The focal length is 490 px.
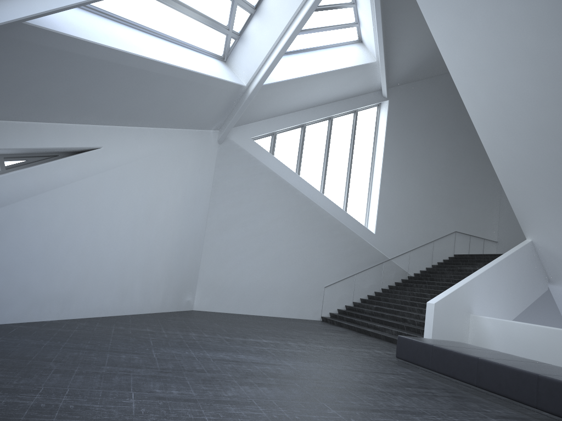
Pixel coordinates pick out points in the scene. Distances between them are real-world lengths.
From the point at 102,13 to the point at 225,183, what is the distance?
789 centimetres

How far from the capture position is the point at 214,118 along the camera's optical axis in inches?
594

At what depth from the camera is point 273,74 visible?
1578cm

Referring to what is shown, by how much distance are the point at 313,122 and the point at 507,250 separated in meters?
12.4

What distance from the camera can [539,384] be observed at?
6324mm

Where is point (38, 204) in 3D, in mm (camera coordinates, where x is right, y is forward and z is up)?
(-4353, 8724, 103)

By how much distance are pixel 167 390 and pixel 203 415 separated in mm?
882

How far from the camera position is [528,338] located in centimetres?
1131

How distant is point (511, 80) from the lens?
11458mm

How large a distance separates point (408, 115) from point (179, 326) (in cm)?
1497

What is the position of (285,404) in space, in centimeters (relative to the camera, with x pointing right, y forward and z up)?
(5, 537, -215)

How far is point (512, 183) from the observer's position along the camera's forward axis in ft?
48.0

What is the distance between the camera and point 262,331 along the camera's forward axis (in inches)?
478

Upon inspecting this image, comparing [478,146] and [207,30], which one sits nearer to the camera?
[207,30]

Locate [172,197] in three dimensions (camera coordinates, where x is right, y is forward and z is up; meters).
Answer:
(-3.03, 13.61, 0.38)

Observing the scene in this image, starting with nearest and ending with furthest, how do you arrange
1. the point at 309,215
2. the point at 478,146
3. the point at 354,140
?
the point at 309,215
the point at 354,140
the point at 478,146

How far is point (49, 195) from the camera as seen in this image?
897 cm

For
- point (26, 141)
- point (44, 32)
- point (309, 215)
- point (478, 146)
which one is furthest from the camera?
point (478, 146)

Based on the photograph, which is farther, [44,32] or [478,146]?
[478,146]

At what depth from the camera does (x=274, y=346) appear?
980 cm

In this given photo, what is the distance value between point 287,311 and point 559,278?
369 inches

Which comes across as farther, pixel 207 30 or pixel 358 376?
pixel 207 30

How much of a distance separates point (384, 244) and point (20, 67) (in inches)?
626
